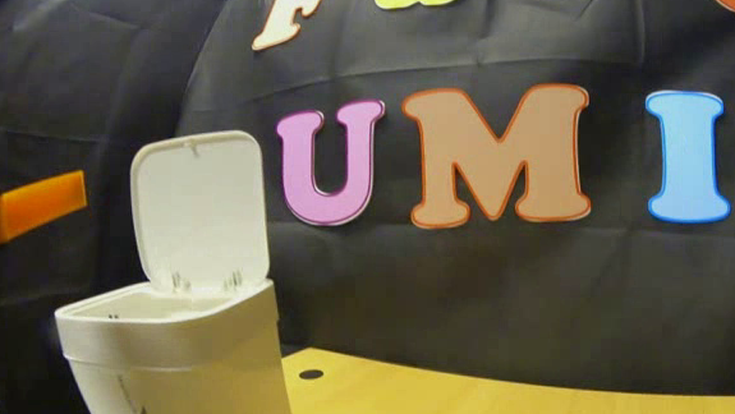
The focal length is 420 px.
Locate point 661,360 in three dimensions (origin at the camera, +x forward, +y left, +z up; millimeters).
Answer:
(570, -523, -299)

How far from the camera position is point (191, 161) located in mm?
481

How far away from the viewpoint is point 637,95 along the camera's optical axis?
65.9cm

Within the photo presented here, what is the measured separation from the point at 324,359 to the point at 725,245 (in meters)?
0.859

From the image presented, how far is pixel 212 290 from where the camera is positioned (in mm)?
480

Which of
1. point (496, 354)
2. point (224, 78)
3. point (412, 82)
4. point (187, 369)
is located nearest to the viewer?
point (187, 369)

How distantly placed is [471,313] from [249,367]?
52.8 centimetres

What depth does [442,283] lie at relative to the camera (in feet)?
2.601

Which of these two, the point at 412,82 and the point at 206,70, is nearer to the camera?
the point at 412,82

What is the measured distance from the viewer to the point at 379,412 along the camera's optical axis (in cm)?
59.2

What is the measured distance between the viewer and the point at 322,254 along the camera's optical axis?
93.3 centimetres

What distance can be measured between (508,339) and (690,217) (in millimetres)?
436

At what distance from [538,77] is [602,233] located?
369 mm

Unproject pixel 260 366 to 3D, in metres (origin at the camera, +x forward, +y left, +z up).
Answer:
(0.355, 0.107, -0.154)

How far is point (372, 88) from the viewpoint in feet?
3.021

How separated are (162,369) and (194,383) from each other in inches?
1.22

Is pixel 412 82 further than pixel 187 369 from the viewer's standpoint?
Yes

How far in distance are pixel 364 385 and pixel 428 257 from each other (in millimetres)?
304

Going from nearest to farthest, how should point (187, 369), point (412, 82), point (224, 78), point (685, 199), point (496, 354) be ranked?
point (187, 369) < point (685, 199) < point (496, 354) < point (412, 82) < point (224, 78)

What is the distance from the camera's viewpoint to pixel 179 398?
0.923 ft

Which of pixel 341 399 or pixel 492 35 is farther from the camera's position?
pixel 492 35

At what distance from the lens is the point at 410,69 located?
884 mm

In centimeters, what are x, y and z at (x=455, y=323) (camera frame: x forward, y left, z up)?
(77.3, -16.9, -25.5)
